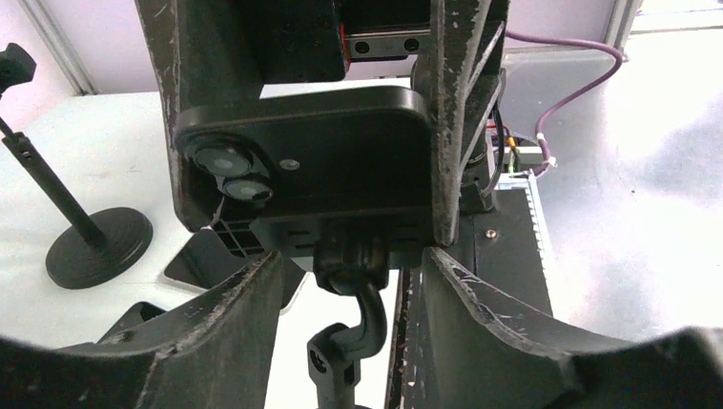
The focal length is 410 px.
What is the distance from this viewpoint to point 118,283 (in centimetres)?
42.0

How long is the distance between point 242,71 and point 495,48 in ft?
0.304

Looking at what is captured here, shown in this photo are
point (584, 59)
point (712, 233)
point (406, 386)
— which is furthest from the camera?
point (584, 59)

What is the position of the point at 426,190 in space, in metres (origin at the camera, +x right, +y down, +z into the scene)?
(0.020, -0.004, 0.125)

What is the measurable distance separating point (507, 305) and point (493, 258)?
11.96 inches

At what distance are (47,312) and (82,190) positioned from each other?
0.211 metres

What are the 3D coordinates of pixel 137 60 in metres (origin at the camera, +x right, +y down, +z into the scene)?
(-0.453, -0.292, 0.817)

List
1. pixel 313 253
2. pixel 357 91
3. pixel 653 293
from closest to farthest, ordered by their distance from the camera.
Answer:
pixel 357 91, pixel 313 253, pixel 653 293

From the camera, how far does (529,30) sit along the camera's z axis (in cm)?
67.8

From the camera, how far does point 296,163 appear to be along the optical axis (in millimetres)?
116

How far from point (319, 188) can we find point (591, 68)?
0.650 metres

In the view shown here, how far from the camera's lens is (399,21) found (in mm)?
162

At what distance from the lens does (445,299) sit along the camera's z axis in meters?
0.103

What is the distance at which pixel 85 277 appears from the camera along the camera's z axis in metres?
0.419

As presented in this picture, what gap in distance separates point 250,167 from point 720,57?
0.767 metres

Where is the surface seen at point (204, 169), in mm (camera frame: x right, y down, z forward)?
(-45, -10, 116)

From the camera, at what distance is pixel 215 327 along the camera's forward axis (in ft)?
0.258

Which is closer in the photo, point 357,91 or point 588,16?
point 357,91

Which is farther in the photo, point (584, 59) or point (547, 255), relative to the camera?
point (584, 59)

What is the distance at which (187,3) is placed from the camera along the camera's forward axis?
4.63 inches

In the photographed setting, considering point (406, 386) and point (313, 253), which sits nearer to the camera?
point (313, 253)

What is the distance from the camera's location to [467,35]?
0.103 meters

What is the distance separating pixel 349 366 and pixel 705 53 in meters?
0.744
